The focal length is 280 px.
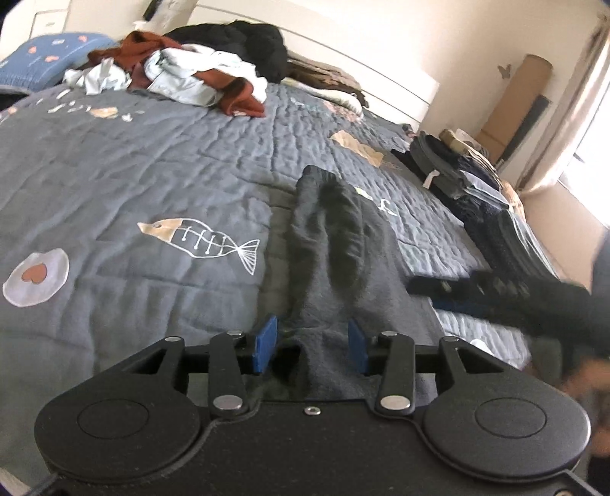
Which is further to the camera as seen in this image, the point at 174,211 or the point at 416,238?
the point at 416,238

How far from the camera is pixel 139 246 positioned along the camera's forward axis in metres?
0.226

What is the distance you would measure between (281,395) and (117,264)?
6.80 inches

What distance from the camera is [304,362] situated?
0.660 ft

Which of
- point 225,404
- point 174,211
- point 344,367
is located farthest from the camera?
point 174,211

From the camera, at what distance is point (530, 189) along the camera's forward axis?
133.5cm

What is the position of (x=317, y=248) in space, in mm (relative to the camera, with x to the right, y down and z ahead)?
(6, -4, 311)

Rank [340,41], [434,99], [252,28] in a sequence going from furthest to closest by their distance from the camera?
1. [434,99]
2. [340,41]
3. [252,28]

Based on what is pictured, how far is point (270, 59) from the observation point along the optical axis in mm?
1075

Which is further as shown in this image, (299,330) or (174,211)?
(174,211)

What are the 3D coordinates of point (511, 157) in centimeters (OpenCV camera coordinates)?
(141.0, -67.0, 158.0)

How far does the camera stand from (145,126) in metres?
0.377

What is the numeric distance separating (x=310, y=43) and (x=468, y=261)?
1476mm

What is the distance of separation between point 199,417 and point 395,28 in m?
1.991

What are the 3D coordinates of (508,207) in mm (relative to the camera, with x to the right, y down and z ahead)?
(698, -161, 837)

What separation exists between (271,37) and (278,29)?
13.3 cm

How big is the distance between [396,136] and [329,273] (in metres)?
1.418

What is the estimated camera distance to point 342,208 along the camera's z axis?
40.1cm

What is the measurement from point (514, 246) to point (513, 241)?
1.3cm

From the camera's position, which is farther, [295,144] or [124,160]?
[295,144]

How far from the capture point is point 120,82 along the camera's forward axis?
451mm

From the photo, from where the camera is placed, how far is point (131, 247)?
0.221m

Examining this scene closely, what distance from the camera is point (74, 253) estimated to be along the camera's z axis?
0.594 feet
